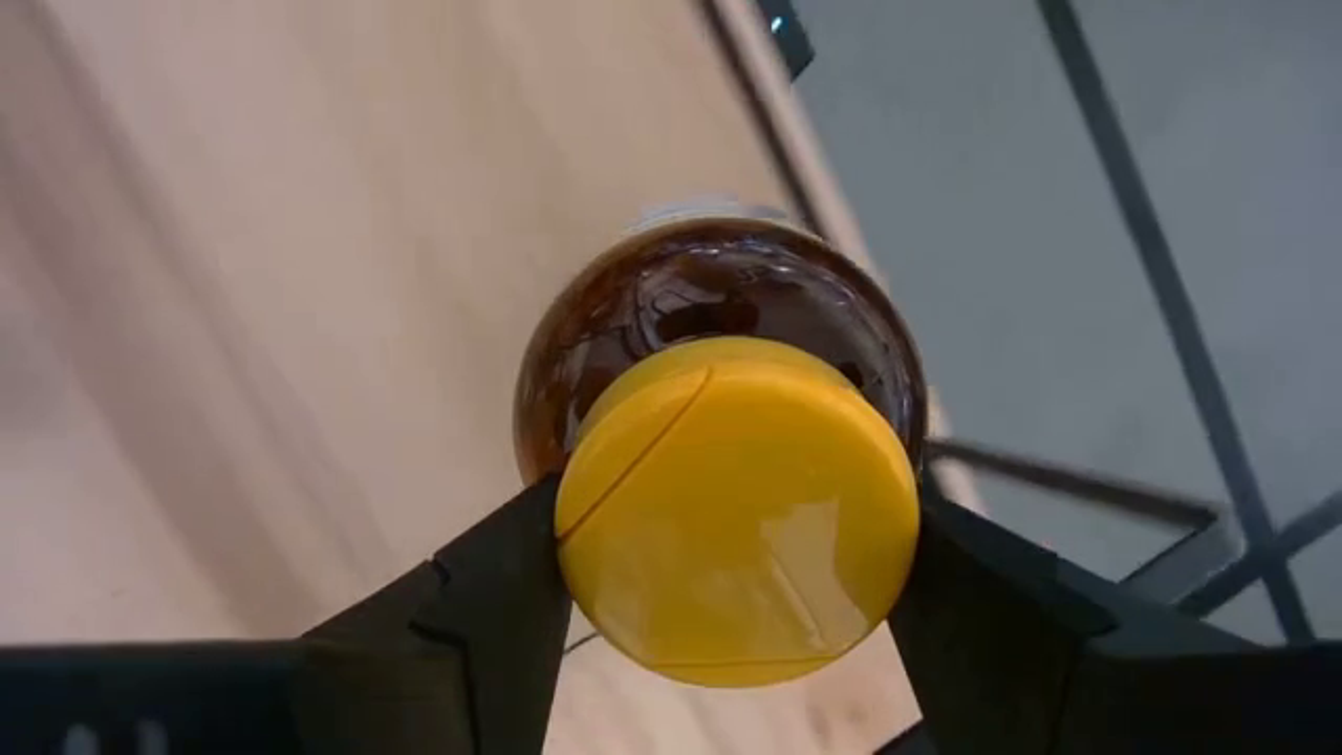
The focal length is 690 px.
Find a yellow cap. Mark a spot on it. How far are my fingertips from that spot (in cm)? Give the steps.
Where the fingertips would meet: pixel (731, 497), depth ≈ 10.9 cm
Yellow cap: pixel (739, 510), depth ≈ 8.5 cm
Forward = object depth - fingertip depth = 8.5 - 10.9 = -2.4 cm
Right of the fingertips ≈ -0.1 cm
Down from the fingertips ≈ -0.2 cm
Total distance = sqrt(forward^2 + right^2 + down^2) = sqrt((-2.4)^2 + (-0.1)^2 + (-0.2)^2) = 2.4 cm
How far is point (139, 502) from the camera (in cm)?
27.0
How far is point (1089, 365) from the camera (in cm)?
131.4
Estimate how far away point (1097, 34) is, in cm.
128.4
